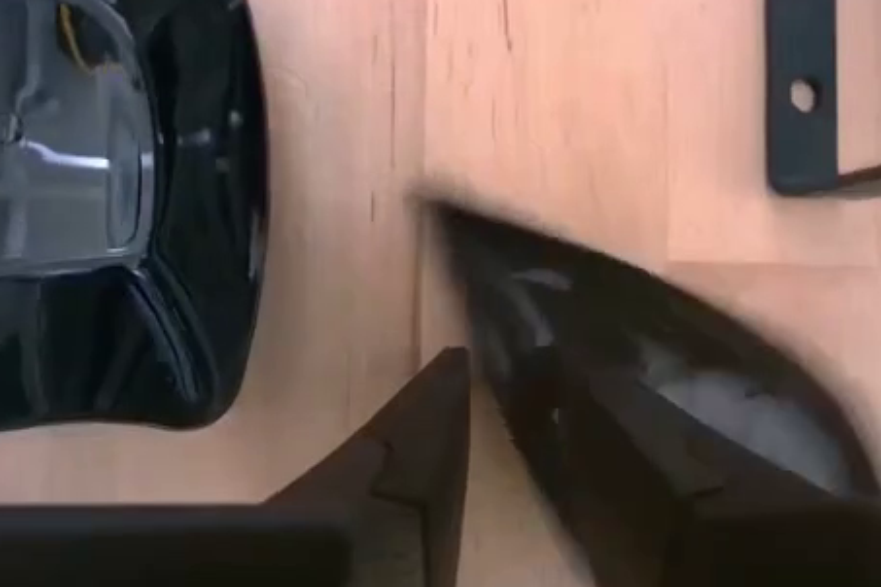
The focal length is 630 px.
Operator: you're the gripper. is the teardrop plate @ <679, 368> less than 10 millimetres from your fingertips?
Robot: no
